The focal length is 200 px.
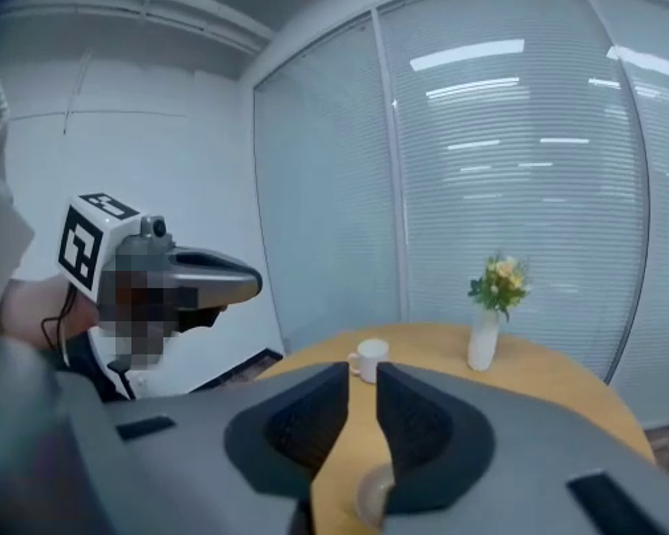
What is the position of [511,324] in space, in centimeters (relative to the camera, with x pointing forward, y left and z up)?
(63.3, -73.6, -24.7)

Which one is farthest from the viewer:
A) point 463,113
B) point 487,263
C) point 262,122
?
point 262,122

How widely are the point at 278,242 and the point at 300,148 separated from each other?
0.651m

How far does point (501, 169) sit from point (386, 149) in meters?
0.492

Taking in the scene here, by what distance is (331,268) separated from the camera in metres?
1.165

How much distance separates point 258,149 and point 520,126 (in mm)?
1604

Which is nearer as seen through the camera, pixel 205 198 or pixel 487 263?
pixel 487 263

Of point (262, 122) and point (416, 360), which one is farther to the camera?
point (262, 122)

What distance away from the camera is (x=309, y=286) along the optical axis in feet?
4.309

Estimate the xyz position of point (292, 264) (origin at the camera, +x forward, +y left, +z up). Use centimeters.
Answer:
(137.6, 28.8, 1.8)

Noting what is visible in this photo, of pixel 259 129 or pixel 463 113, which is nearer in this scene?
pixel 463 113

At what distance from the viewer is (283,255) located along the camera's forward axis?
1.418m

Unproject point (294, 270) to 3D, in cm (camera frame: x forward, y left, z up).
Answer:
(137.9, 27.9, -1.8)

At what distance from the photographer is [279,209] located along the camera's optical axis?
133.8 centimetres

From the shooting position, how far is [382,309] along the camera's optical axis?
3.321 feet

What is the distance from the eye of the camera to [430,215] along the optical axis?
76.7 cm

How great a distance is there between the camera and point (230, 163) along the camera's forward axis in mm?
1409

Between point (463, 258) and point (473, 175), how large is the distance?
0.336 m

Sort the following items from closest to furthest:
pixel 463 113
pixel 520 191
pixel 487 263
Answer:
pixel 487 263 < pixel 520 191 < pixel 463 113

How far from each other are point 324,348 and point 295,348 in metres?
1.051

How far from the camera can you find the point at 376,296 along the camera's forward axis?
1019 mm

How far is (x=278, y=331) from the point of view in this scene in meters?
1.719

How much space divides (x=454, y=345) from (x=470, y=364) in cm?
12.0
